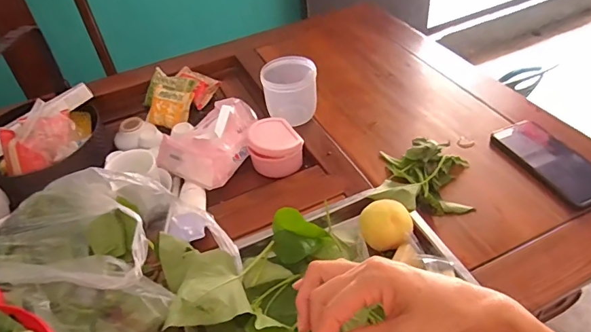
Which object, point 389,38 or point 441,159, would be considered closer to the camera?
point 441,159

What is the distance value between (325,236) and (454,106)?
0.357 metres

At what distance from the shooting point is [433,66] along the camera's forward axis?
84.9 cm

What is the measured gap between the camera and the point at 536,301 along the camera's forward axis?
49.2 cm

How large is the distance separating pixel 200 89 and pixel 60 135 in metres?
0.273

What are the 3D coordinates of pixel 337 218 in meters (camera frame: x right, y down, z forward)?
(0.057, 0.071, 0.597)

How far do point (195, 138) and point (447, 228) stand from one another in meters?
0.368

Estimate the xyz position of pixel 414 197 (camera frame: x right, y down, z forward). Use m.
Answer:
(0.154, 0.040, 0.574)

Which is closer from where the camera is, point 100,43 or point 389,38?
point 389,38

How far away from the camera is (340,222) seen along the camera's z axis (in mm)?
598

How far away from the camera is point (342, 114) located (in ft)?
2.491

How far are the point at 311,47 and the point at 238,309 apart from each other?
0.612m

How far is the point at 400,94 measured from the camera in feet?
2.617

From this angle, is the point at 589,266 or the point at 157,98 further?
the point at 157,98

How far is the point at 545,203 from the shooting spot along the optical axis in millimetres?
583

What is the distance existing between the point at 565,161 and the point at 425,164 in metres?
0.193

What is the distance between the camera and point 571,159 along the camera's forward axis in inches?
24.48

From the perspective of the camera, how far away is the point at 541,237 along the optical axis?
1.777 ft

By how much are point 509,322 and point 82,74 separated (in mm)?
1340

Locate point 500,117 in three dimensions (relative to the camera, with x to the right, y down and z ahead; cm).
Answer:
(33.0, -7.9, 71.2)

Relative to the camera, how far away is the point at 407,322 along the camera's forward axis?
0.307 meters

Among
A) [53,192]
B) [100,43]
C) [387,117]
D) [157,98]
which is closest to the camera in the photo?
[53,192]

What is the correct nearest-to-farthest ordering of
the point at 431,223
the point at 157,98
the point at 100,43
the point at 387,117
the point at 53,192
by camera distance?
the point at 53,192
the point at 431,223
the point at 387,117
the point at 157,98
the point at 100,43
